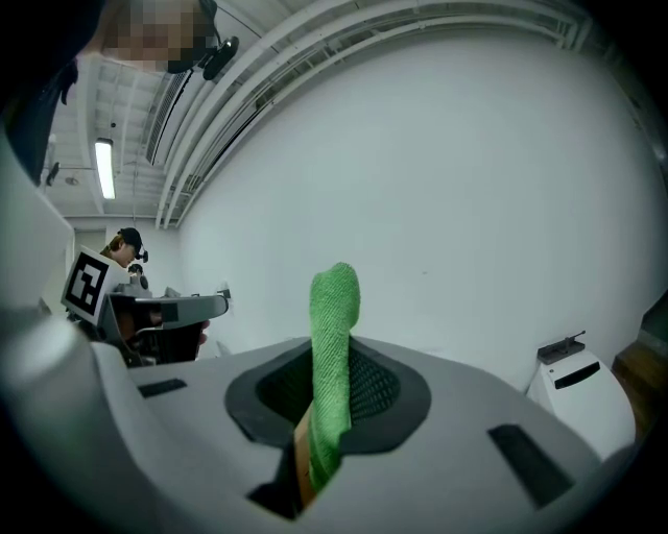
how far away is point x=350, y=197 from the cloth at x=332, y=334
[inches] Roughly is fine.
Around 32 in.
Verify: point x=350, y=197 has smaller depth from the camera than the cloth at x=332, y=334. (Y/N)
N.
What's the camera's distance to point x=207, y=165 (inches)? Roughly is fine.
Around 58 in.
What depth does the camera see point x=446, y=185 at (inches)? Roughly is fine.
Around 22 in.
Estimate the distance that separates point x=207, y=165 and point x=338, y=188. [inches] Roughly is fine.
Around 76 in.
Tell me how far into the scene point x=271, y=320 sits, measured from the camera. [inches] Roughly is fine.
Around 44 in.
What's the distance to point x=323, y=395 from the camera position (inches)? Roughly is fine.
Around 3 in.
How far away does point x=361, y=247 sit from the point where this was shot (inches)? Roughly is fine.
Around 30 in.
